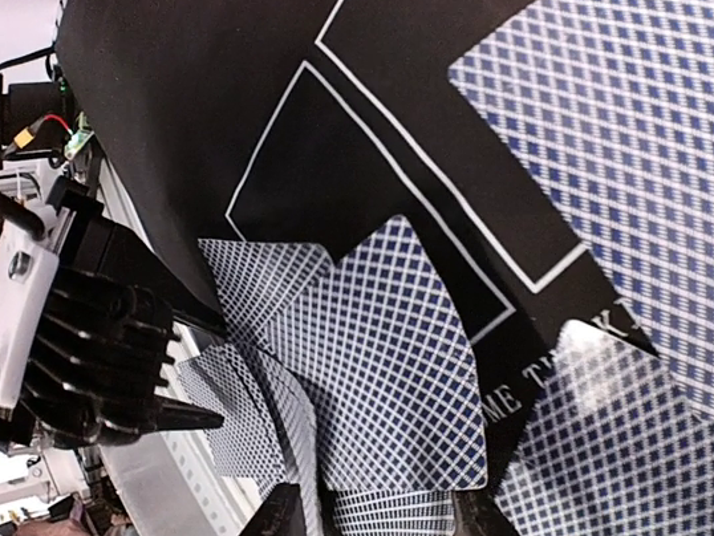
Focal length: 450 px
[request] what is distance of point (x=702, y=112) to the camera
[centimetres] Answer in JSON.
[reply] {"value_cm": 6.1}
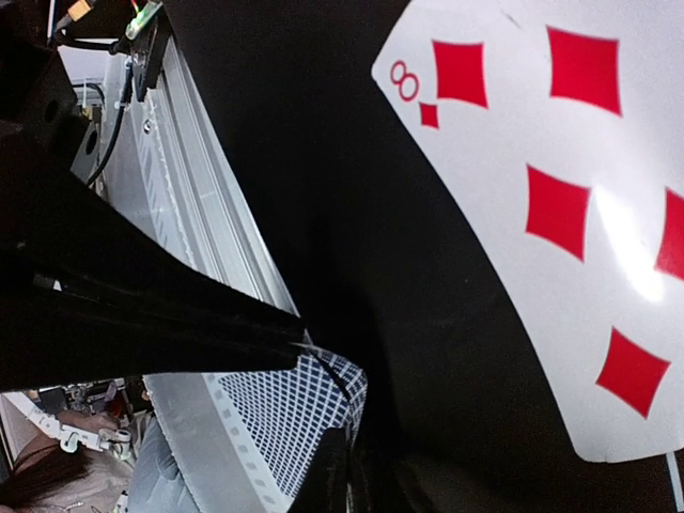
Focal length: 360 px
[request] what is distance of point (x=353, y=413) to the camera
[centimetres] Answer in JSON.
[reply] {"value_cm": 8.5}
